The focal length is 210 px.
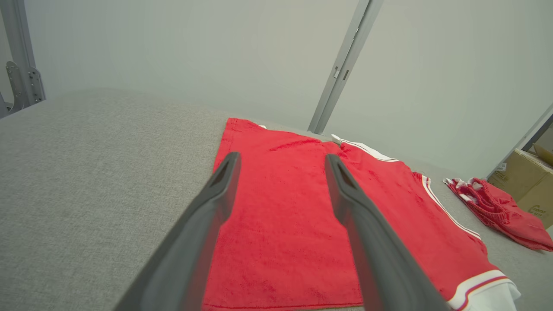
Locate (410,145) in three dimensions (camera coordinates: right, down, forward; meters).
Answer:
(0.564, -0.021, 0.890)

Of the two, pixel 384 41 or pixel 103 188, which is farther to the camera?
pixel 384 41

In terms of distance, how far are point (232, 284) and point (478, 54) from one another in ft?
3.325

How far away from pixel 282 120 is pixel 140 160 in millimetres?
585

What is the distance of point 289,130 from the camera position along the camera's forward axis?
47.6cm

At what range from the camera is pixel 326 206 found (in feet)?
0.929

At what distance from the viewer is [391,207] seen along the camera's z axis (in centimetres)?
32.0

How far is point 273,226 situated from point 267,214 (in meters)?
0.016

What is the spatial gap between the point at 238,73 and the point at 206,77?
0.107 metres

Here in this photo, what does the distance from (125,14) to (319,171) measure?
68.6 cm

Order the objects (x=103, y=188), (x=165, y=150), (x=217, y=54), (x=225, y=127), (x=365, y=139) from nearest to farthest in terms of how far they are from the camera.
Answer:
(x=103, y=188), (x=165, y=150), (x=225, y=127), (x=217, y=54), (x=365, y=139)

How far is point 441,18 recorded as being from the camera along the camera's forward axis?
0.645m

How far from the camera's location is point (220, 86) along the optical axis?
707 millimetres

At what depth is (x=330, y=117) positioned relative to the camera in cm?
80.6

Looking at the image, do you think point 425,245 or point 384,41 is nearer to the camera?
point 425,245

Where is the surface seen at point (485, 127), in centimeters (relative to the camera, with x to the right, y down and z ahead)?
(88.2, -9.6, 86.2)

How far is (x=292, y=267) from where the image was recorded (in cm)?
20.5

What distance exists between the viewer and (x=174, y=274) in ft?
0.184

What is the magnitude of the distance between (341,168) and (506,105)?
116.7cm

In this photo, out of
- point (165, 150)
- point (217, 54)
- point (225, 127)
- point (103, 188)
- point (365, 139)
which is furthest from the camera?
point (365, 139)

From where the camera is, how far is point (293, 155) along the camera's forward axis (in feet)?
1.204

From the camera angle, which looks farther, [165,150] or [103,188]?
[165,150]

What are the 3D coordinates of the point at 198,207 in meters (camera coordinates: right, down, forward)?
(-0.028, 0.021, 0.076)
